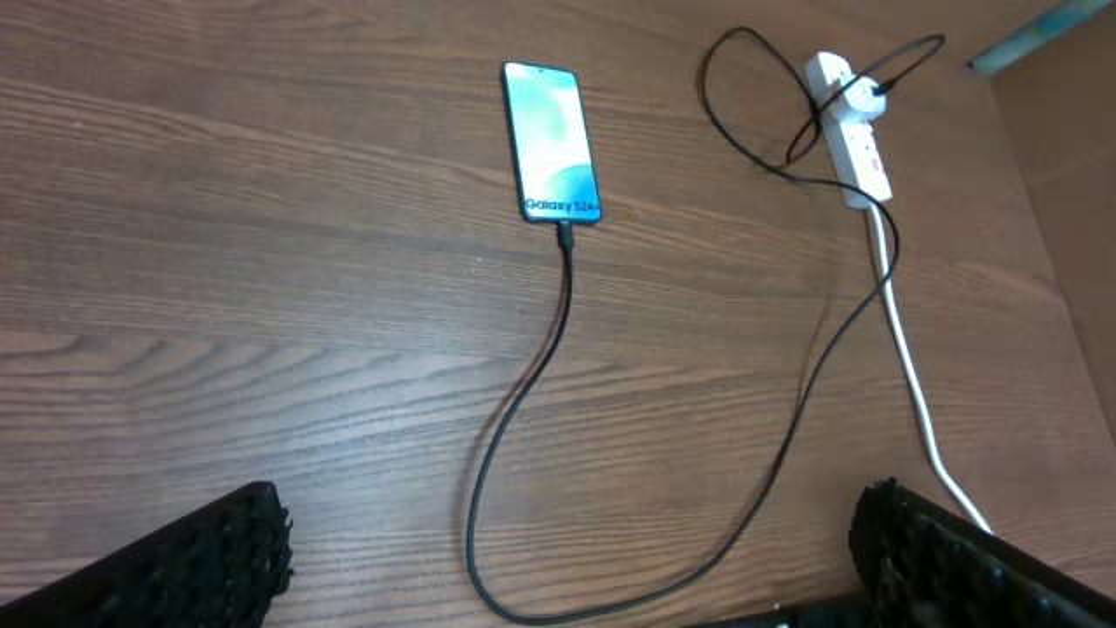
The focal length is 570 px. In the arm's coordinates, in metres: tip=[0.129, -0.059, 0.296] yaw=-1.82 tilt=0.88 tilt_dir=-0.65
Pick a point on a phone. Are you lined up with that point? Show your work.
Phone: at (560, 194)
Going straight down, the gripper lands at: (344, 510)
Error right in the picture ≈ 0.141 m
Error up in the picture ≈ 0.261 m
Picture right, in the arm's axes = (cos(yaw), sin(yaw)) = (cos(-1.82), sin(-1.82)) = (-0.247, -0.969)
Picture up, in the arm's axes = (-sin(yaw), cos(yaw)) = (0.969, -0.247)
Move = error right × picture right + error up × picture up = 0.141 × (-0.247, -0.969) + 0.261 × (0.969, -0.247) = (0.218, -0.201) m
Goal = tip + move = (0.129, -0.059) + (0.218, -0.201) = (0.347, -0.260) m
Distance to move = √(0.218² + (-0.201)²) = 0.297 m
Lined up (within 0.02 m)? 0.297 ≥ 0.02, so no
